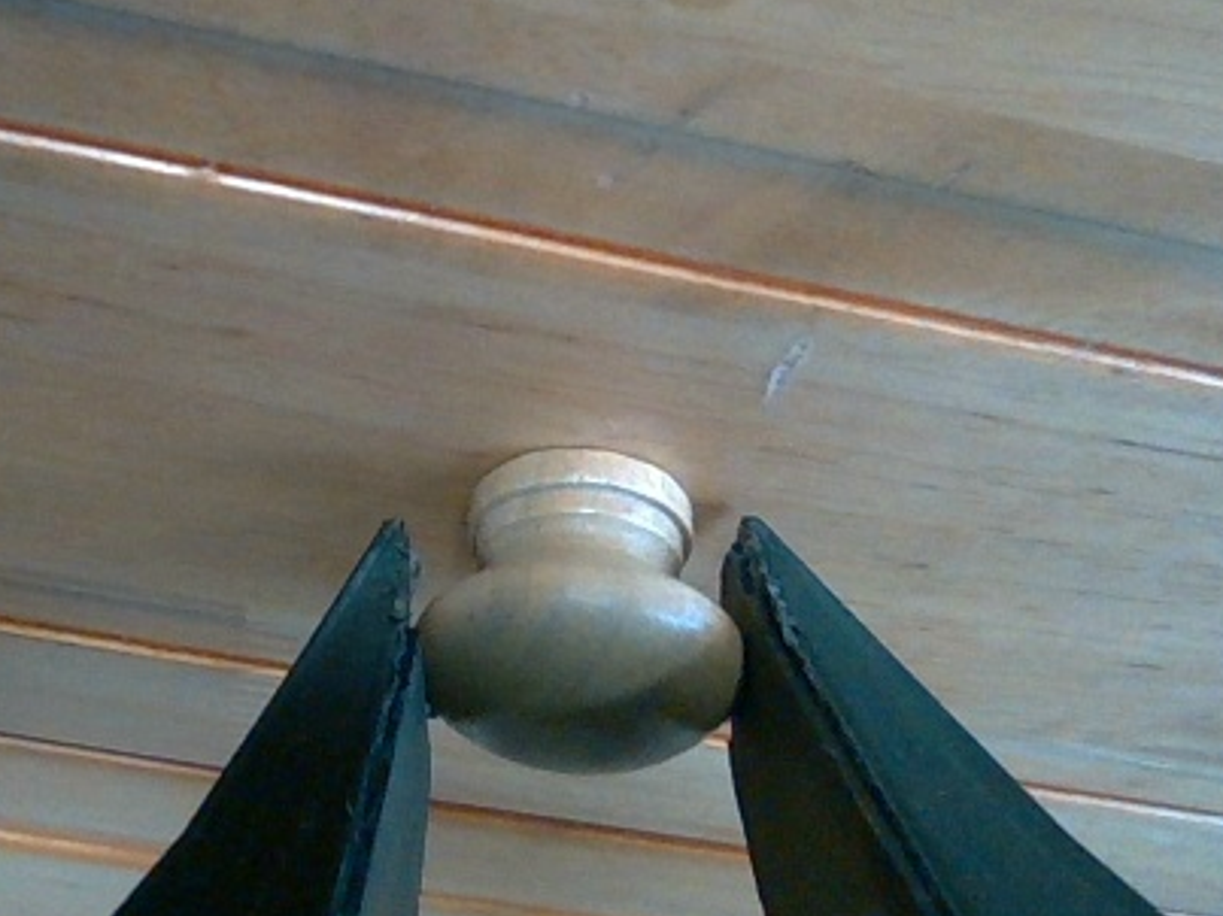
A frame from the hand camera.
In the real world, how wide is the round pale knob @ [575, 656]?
0.021 metres
